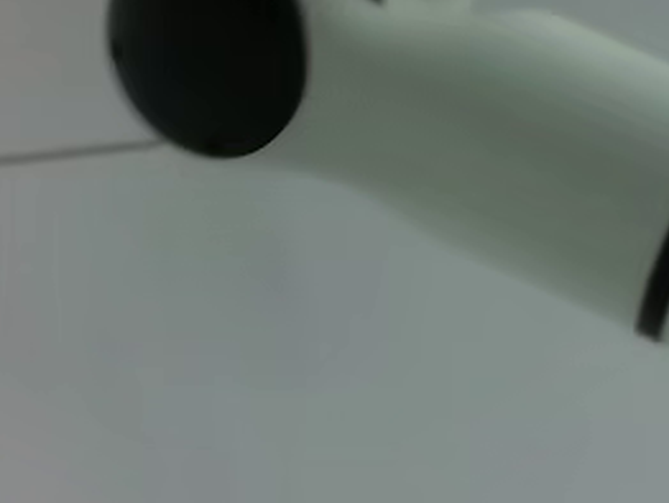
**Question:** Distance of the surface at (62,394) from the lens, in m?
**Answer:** 0.67m

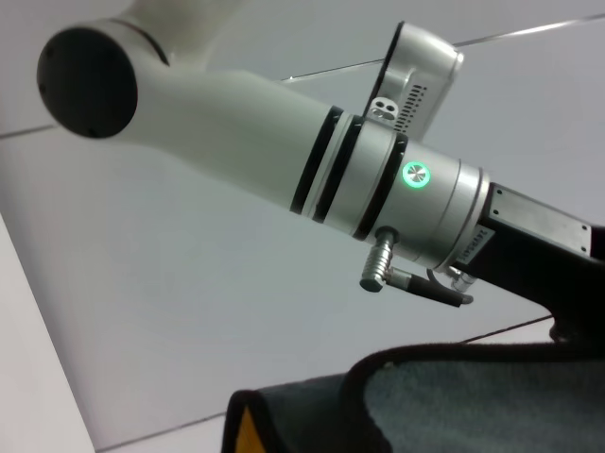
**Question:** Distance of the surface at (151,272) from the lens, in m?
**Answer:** 0.67m

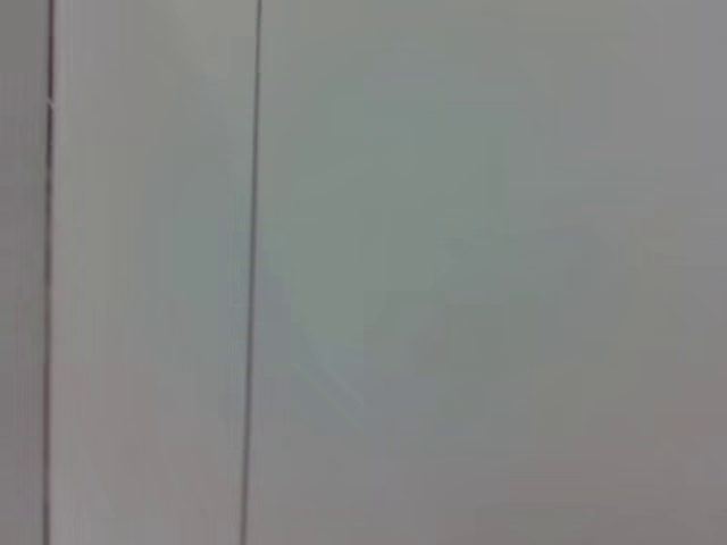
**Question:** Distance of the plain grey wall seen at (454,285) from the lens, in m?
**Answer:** 0.44m

